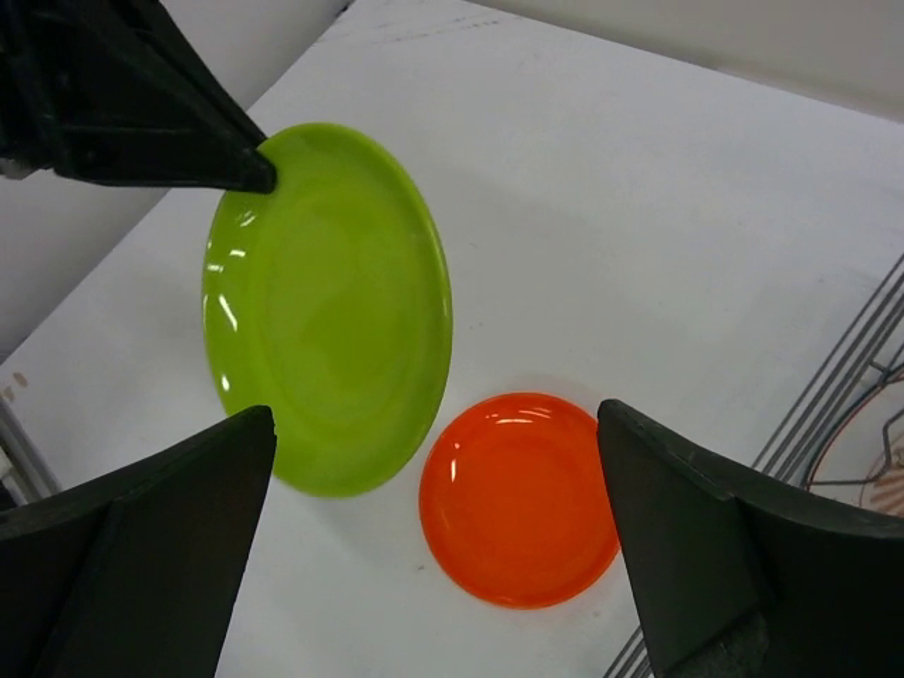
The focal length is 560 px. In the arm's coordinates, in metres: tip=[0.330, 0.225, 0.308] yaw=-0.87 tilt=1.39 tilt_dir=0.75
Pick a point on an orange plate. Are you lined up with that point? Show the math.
Orange plate: pixel (516, 514)
Where the gripper would land if it went straight down: (553, 557)
Offset right in the image ≈ -0.024 m
Offset up in the image ≈ 0.031 m
Image right, in the arm's axes = (cos(yaw), sin(yaw)) = (cos(-0.87), sin(-0.87)) = (0.645, -0.764)
Image up, in the arm's axes = (-sin(yaw), cos(yaw)) = (0.764, 0.645)
Move = offset right × image right + offset up × image up = -0.024 × (0.645, -0.764) + 0.031 × (0.764, 0.645) = (0.008, 0.038) m
Target = tip + move = (0.330, 0.225) + (0.008, 0.038) = (0.338, 0.263) m
Distance to move = √(0.008² + 0.038²) = 0.039 m
Lined up (within 0.02 m)? 0.039 ≥ 0.02, so no
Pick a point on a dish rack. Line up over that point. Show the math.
Dish rack: pixel (865, 366)
Where the gripper would land if it went straight down: (553, 557)
Offset right in the image ≈ 0.225 m
Offset up in the image ≈ 0.113 m
Image right, in the arm's axes = (cos(yaw), sin(yaw)) = (cos(-0.87), sin(-0.87)) = (0.645, -0.764)
Image up, in the arm's axes = (-sin(yaw), cos(yaw)) = (0.764, 0.645)
Move = offset right × image right + offset up × image up = 0.225 × (0.645, -0.764) + 0.113 × (0.764, 0.645) = (0.231, -0.099) m
Target = tip + move = (0.330, 0.225) + (0.231, -0.099) = (0.561, 0.126) m
Distance to move = √(0.231² + (-0.099)²) = 0.251 m
Already lined up (within 0.02 m)? 0.251 ≥ 0.02, so no
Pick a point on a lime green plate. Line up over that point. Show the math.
Lime green plate: pixel (328, 300)
Where the gripper would land if it went straight down: (553, 557)
Offset right in the image ≈ -0.058 m
Offset up in the image ≈ 0.071 m
Image right, in the arm's axes = (cos(yaw), sin(yaw)) = (cos(-0.87), sin(-0.87)) = (0.645, -0.764)
Image up, in the arm's axes = (-sin(yaw), cos(yaw)) = (0.764, 0.645)
Move = offset right × image right + offset up × image up = -0.058 × (0.645, -0.764) + 0.071 × (0.764, 0.645) = (0.017, 0.090) m
Target = tip + move = (0.330, 0.225) + (0.017, 0.090) = (0.347, 0.315) m
Distance to move = √(0.017² + 0.090²) = 0.092 m
Already lined up (within 0.02 m)? 0.092 ≥ 0.02, so no
